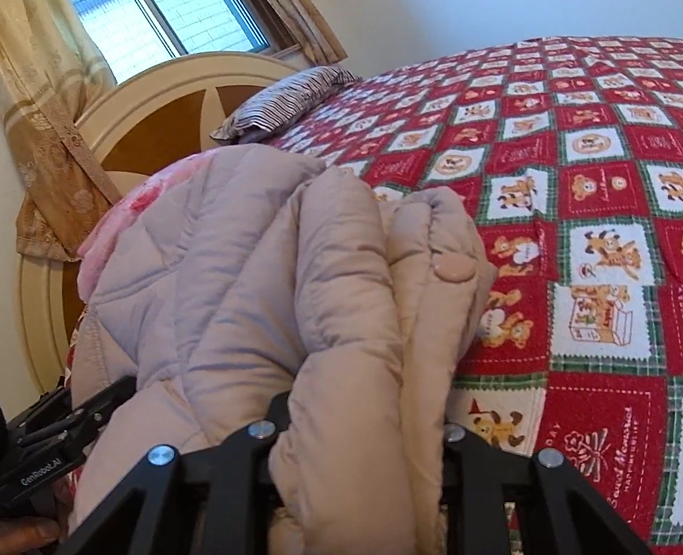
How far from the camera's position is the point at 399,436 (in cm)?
7.2

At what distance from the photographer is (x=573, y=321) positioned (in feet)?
0.563

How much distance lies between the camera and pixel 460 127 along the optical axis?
0.453m

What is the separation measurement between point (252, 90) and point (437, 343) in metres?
1.522

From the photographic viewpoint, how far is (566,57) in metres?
0.533

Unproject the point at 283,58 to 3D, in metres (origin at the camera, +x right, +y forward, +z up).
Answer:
(-0.312, 1.464, 1.154)

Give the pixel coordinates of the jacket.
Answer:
(265, 304)

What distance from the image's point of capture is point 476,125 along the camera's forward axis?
433 millimetres

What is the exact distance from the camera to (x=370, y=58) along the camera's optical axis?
1693 mm

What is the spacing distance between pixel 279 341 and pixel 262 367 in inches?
0.47

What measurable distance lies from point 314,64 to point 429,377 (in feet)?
6.351

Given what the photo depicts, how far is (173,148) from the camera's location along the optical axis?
3.554ft

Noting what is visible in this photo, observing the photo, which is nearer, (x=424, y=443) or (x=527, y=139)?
(x=424, y=443)

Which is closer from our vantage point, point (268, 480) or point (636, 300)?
point (268, 480)

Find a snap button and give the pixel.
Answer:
(454, 268)

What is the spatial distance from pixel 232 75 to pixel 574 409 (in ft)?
5.117

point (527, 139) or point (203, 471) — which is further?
point (527, 139)

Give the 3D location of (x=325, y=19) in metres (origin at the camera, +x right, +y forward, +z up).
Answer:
(-0.109, 1.550, 1.537)

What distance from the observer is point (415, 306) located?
0.336 feet
